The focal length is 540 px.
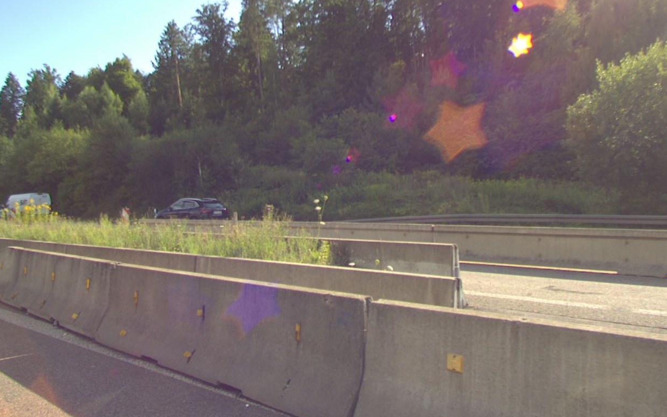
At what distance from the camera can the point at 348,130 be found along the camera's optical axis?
147ft

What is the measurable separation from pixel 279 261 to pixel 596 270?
726cm

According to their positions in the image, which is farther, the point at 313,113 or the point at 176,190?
the point at 313,113

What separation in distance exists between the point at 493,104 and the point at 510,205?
21.5 m

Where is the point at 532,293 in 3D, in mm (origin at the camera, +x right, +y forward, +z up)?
(2792, 7883, -1158)

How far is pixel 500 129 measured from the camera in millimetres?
39215

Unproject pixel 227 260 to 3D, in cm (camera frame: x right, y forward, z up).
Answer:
(-127, 636, -60)

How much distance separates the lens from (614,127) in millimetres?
21692

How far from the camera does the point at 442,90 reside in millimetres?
50184

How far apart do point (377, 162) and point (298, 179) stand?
6.42 metres

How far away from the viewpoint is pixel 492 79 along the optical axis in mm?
48020

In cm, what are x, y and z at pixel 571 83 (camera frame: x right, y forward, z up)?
(1827, 4296, 934)

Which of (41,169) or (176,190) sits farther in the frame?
(41,169)

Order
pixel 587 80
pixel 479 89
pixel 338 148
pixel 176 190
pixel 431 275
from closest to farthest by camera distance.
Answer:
pixel 431 275
pixel 338 148
pixel 587 80
pixel 176 190
pixel 479 89

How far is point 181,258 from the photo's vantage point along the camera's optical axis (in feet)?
22.6

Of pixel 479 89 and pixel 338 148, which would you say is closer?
pixel 338 148

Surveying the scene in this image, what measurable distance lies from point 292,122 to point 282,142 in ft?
14.1

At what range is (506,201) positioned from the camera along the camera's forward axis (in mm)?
29368

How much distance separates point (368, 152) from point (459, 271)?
3642 centimetres

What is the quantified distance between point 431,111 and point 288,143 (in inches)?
568

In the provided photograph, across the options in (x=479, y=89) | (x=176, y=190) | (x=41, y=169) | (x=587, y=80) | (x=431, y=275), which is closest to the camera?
(x=431, y=275)

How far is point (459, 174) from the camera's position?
122 feet

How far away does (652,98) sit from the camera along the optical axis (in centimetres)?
2106
